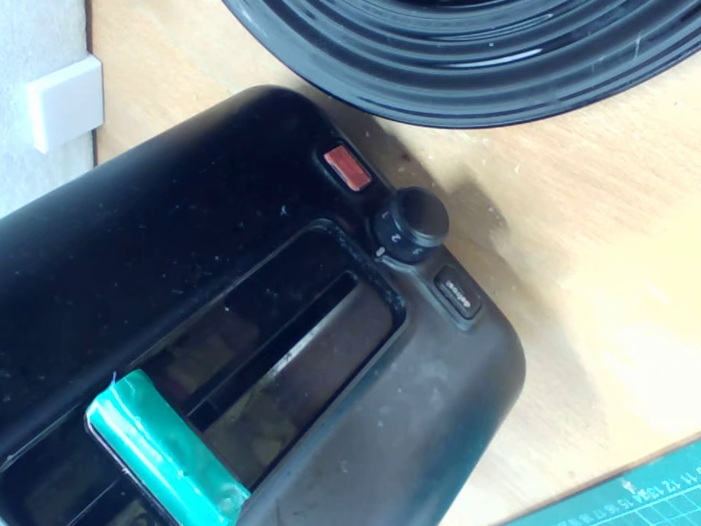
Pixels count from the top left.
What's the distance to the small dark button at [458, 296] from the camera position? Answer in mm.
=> 286
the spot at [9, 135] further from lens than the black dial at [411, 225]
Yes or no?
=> Yes
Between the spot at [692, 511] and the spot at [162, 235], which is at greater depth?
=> spot at [692, 511]
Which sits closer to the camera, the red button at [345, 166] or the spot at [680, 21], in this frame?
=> spot at [680, 21]
